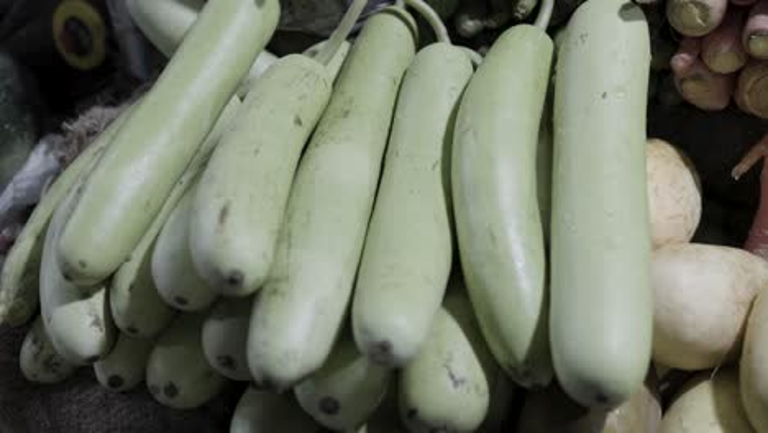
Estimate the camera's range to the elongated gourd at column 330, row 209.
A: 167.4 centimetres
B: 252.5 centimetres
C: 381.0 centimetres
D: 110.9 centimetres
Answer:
D
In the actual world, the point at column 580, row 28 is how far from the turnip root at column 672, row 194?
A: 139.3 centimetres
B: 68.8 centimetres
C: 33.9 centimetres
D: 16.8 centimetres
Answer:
D
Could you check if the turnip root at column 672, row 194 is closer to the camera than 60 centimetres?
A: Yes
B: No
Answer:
B
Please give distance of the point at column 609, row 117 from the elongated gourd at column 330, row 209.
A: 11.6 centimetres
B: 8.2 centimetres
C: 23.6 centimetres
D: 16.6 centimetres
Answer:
C
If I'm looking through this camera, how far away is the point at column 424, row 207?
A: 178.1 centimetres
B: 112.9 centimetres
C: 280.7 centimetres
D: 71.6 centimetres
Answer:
B
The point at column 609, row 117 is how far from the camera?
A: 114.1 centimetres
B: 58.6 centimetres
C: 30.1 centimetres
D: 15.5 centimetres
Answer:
A
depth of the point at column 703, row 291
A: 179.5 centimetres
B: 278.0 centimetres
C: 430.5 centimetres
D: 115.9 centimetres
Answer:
D
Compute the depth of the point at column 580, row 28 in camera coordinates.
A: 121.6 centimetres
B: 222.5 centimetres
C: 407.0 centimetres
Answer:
A
